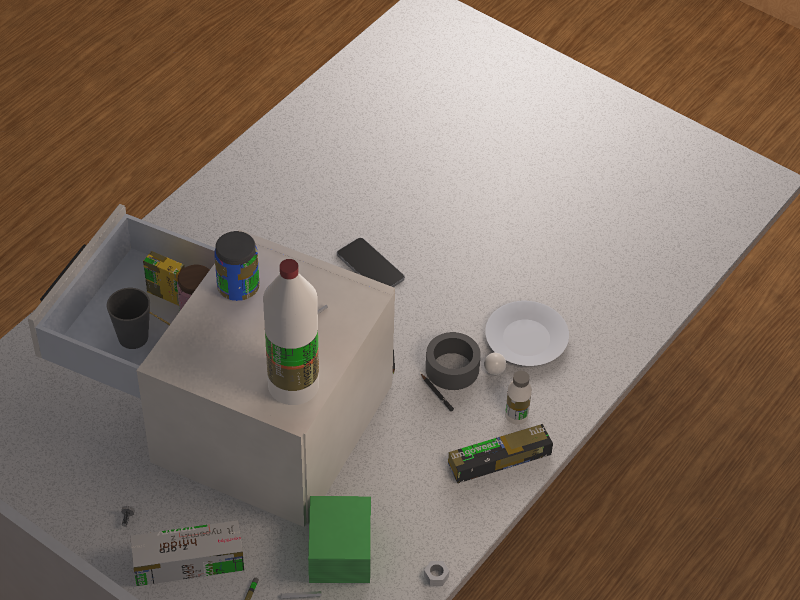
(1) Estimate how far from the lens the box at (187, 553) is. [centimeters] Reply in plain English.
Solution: Measured from the camera, the box at (187, 553) is 308 centimetres away.
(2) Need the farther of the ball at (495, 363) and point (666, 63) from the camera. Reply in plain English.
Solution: Of the ball at (495, 363) and point (666, 63), the one sitting further away is point (666, 63).
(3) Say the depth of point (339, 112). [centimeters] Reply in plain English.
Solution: The camera sees point (339, 112) at a depth of 389 centimetres.
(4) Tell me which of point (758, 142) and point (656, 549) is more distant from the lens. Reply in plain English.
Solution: For point (758, 142) versus point (656, 549), the deeper object is point (758, 142).
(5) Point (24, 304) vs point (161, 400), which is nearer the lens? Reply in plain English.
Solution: Measured from the camera, the closer of point (24, 304) and point (161, 400) is point (161, 400).
